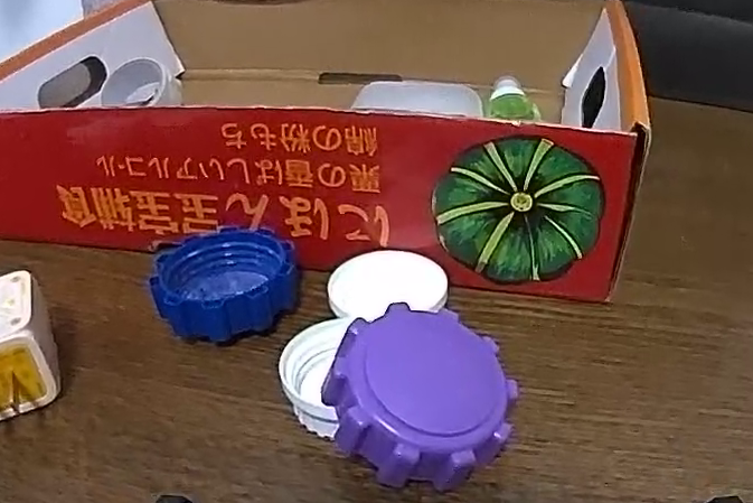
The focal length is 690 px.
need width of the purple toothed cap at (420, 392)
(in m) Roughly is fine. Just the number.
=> 0.05
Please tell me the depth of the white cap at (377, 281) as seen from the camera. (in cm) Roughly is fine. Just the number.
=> 23
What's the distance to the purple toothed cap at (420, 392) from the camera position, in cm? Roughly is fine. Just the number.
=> 18
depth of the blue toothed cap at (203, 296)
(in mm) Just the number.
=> 237
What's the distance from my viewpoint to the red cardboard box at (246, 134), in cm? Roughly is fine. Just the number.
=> 23
